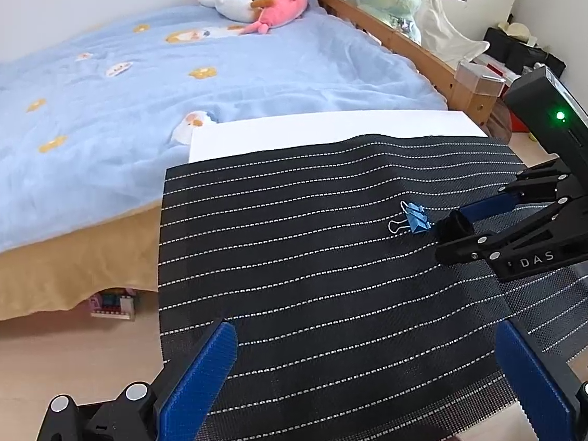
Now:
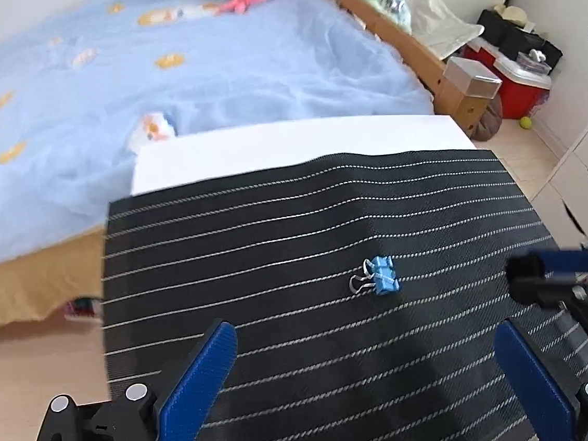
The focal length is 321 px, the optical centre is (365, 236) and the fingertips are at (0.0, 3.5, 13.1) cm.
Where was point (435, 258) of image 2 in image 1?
[460, 211]
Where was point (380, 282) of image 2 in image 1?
[414, 220]
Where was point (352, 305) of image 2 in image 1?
[390, 244]
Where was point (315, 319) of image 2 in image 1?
[359, 261]
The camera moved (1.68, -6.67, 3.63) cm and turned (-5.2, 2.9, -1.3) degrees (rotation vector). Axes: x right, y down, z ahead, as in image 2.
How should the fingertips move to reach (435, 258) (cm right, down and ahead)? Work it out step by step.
Match in image 1: (460, 211)
Lens distortion: small
Corrected for the turn = (460, 211) rotated by (5.2, -2.9, 1.3) degrees = (444, 184)
Parallax in y = 184 - 258 = -74 px
Pixels from centre = 184 - 236 = -52 px
Depth = (focal length * move down - pixels from centre * move ahead) / parallax = (321 * (-6.67) - (-52) * 3.63) / (-74) = (-2141.07 - (-188.76)) / (-74) = -1952.31 / (-74) = 26.4 cm
Right of the camera = (x - centre x) * depth / focal length = (435 - 365) * 26.4 / 321 = 5.8 cm
Down from the camera = (y - centre y) * depth / focal length = (258 - 236) * 26.4 / 321 = 1.8 cm
From the fingertips = (right, down, depth) - fingertips = (5.8, 1.8, 26.4) - (0.0, 3.5, 13.1) = (5.8, -1.7, 13.3) cm
Would closing now pinch that exact spot? no
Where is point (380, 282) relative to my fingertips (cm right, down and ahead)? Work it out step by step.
Match in image 1: (414, 220)
Lens distortion: small
Corrected for the turn = (414, 220) rotated by (5.2, -2.9, 1.3) degrees = (399, 192)
Parallax in y = 192 - 282 = -90 px
Pixels from centre = 192 - 236 = -44 px
Depth = (focal length * move down - pixels from centre * move ahead) / parallax = (321 * (-6.67) - (-44) * 3.63) / (-90) = (-2141.07 - (-159.72)) / (-90) = -1981.35 / (-90) = 22.0 cm
Right of the camera = (x - centre x) * depth / focal length = (380 - 365) * 22.0 / 321 = 1.0 cm
Down from the camera = (y - centre y) * depth / focal length = (282 - 236) * 22.0 / 321 = 3.2 cm
From the fingertips = (right, down, depth) - fingertips = (1.0, 3.2, 22.0) - (0.0, 3.5, 13.1) = (1.0, -0.3, 8.9) cm
Would closing now pinch that exact spot? no
